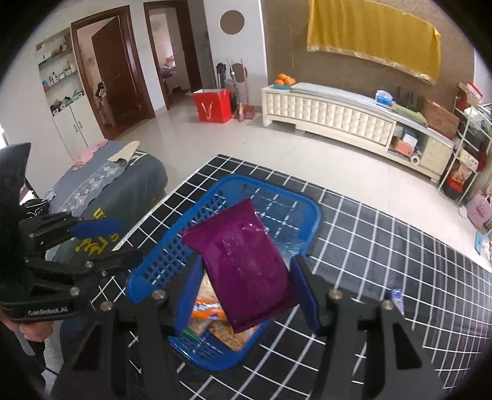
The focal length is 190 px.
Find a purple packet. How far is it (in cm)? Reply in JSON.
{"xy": [246, 270], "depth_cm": 11.0}
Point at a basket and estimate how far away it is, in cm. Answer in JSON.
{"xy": [291, 217], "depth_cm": 30.7}
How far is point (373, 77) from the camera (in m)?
1.026
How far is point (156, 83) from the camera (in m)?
2.169
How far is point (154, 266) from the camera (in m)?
0.235
